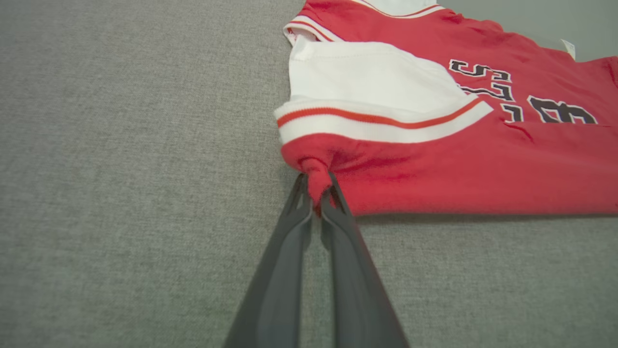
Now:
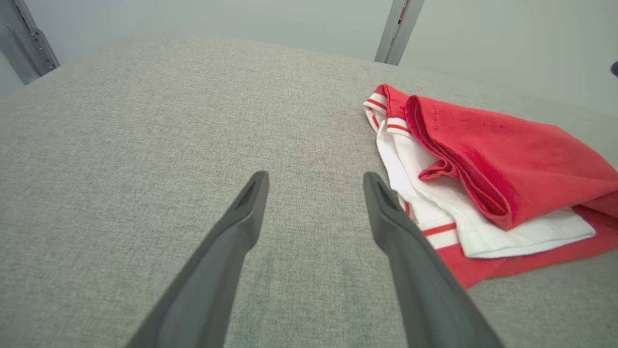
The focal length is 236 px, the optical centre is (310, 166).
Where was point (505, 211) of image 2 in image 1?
moved
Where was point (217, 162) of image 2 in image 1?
[174, 67]
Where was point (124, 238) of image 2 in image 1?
[65, 141]
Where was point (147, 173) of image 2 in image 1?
[92, 78]
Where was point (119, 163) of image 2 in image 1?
[61, 68]
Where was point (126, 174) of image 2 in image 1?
[68, 79]
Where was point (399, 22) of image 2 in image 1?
out of view
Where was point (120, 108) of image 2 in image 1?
[63, 18]
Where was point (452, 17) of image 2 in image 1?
out of view
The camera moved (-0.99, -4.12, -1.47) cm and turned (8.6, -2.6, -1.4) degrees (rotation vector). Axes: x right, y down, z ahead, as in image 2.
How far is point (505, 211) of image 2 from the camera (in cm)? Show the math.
In image 1: it moved, so can't triangulate
Depth: about 14.7 cm
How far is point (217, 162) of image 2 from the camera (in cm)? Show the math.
In image 1: (174, 67)
Lens distortion: small
Corrected for the turn = (174, 67) rotated by (-8.6, 2.6, 1.4) degrees = (196, 105)
Disparity in y = 105 - 162 = -57 px
Pixels from centre = 105 - 166 = -61 px
Depth = (focal length * move down - pixels from centre * move ahead) / disparity = (236 * (-4.12) - (-61) * (-1.47)) / (-57) = (-972.32 - 89.67) / (-57) = -1061.99 / (-57) = 18.6 cm
